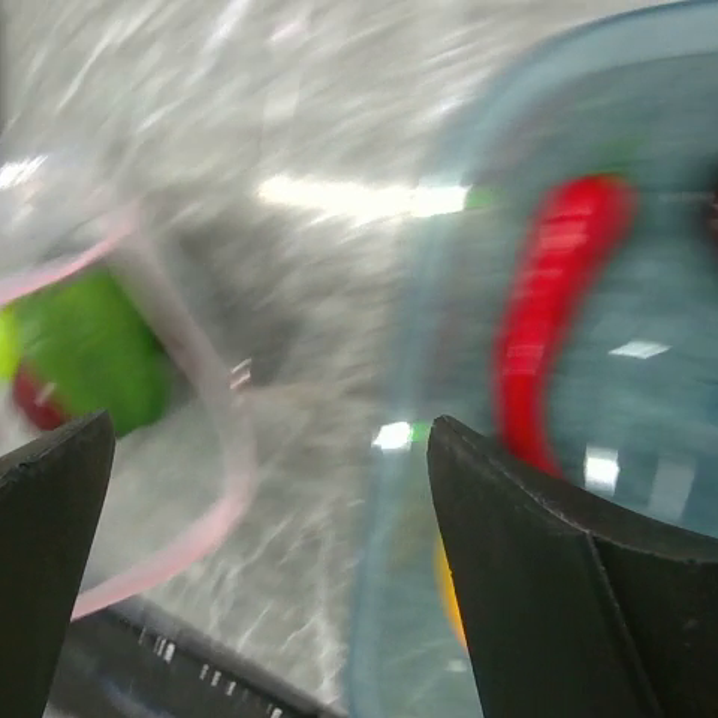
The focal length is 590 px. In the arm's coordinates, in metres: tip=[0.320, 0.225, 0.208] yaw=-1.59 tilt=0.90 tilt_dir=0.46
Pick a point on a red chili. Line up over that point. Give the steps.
Red chili: at (585, 216)
Where the gripper would land: (465, 357)
Error right in the picture: about 0.058 m
Error up in the picture: about 0.068 m
Picture right, in the arm's axes = (cos(yaw), sin(yaw)) = (cos(-1.59), sin(-1.59)) = (-0.019, -1.000)
Picture up, in the arm's axes = (-sin(yaw), cos(yaw)) = (1.000, -0.019)
Move = error right * picture right + error up * picture up = 0.058 * (-0.019, -1.000) + 0.068 * (1.000, -0.019) = (0.067, -0.059) m
Goal = tip + move = (0.320, 0.225) + (0.067, -0.059) = (0.387, 0.166) m
Length of the move = sqrt(0.067^2 + (-0.059)^2) = 0.089 m
Lined up to begin with (within 0.02 m)? 0.089 >= 0.02, so no
